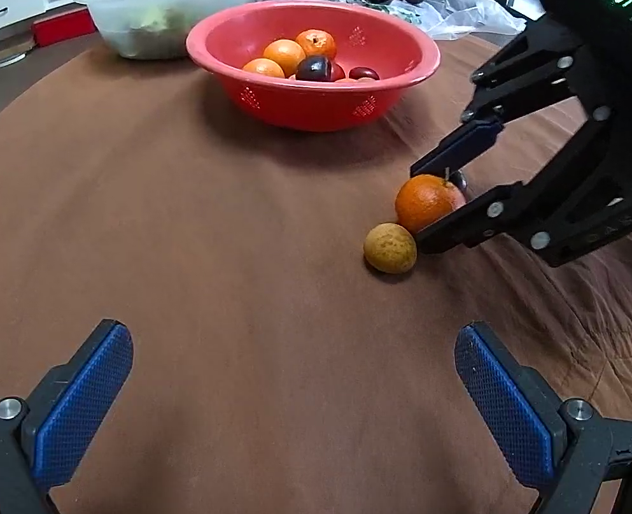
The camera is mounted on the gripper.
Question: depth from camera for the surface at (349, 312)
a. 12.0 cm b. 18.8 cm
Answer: b. 18.8 cm

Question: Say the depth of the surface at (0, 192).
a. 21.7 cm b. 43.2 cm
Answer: a. 21.7 cm

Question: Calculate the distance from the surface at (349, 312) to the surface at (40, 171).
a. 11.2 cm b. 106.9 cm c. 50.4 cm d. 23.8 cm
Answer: d. 23.8 cm

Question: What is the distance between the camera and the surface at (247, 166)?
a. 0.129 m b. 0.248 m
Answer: b. 0.248 m

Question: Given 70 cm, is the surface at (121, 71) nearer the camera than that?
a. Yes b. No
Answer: a. Yes

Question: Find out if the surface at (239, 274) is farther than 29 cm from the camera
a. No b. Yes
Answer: a. No

